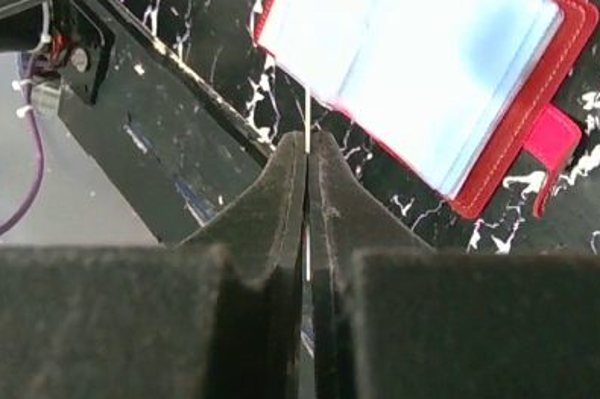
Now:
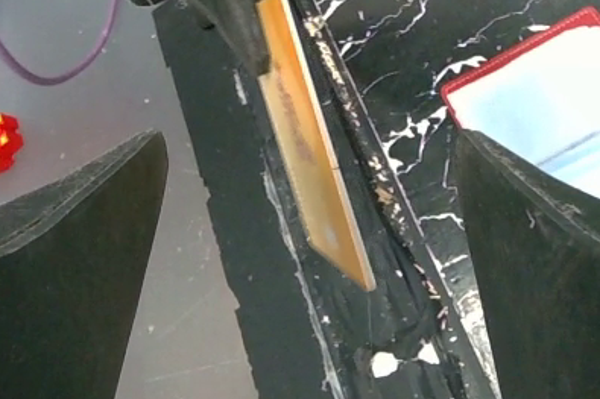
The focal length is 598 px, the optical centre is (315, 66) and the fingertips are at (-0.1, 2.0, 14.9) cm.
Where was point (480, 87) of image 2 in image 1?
[275, 15]
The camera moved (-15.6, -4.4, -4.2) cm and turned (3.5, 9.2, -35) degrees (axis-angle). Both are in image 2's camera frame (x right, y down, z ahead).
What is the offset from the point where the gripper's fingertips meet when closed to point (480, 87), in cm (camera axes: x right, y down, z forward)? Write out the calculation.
In image 1: (275, 15)
Lens distortion: small
With the camera's turn undone = (275, 15) rotated by (-3.5, -9.2, 35) degrees = (210, 6)
Parallax in x = 210 - 480 = -270 px
Pixels from centre = 210 - 315 = -105 px
Depth = (focal length × move right - pixels from centre × move ahead) / parallax = (598 × (-15.6) - (-105) × (-4.2)) / (-270) = (-9328.8 - 441) / (-270) = -9769.8 / (-270) = 36.2 cm
Right of the camera = (x - centre x) × depth / focal length = (480 - 315) × 36.2 / 598 = 10.0 cm
Down from the camera = (y - centre y) × depth / focal length = (87 - 66) × 36.2 / 598 = 1.3 cm
From the fingertips = (right, down, depth) - fingertips = (10.0, 1.3, 36.2) - (-0.1, 2.0, 14.9) = (10.1, -0.7, 21.3) cm
Would closing now pinch that exact spot? no
